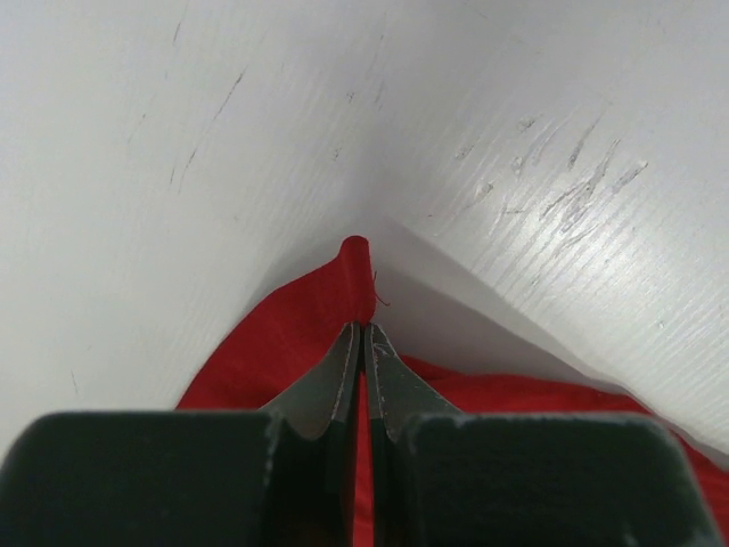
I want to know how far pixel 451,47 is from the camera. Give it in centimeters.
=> 14.5
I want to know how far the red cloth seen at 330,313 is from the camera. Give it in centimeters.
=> 19.1
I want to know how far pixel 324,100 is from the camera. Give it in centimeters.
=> 16.2
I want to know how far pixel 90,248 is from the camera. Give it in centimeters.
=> 21.8
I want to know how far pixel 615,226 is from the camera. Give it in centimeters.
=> 15.8
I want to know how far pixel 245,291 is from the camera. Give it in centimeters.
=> 20.7
